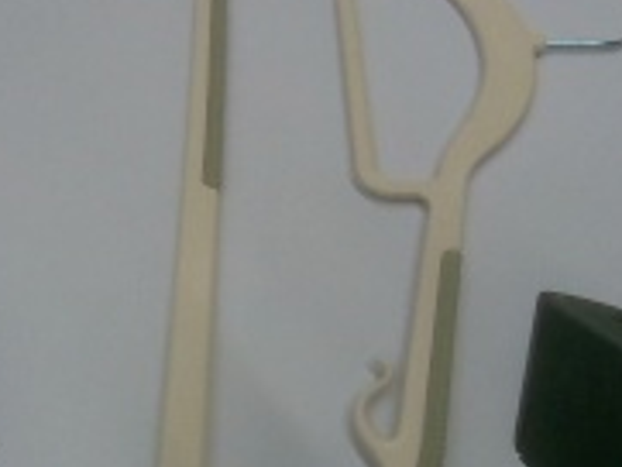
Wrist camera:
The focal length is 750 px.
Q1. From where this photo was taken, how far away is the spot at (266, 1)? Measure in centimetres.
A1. Around 31.4 centimetres.

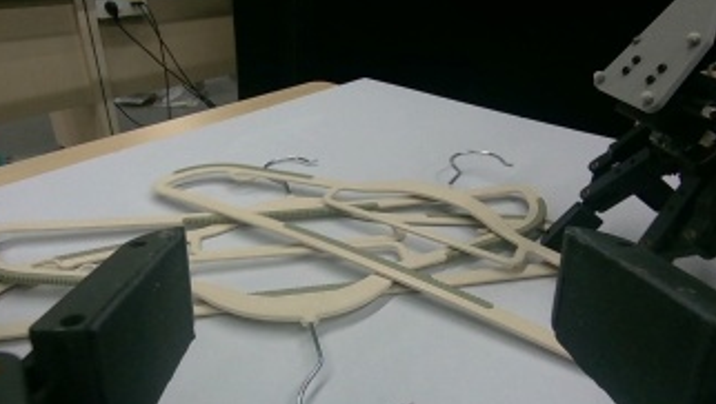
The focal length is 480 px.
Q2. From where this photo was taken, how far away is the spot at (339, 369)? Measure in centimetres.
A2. Around 24.8 centimetres.

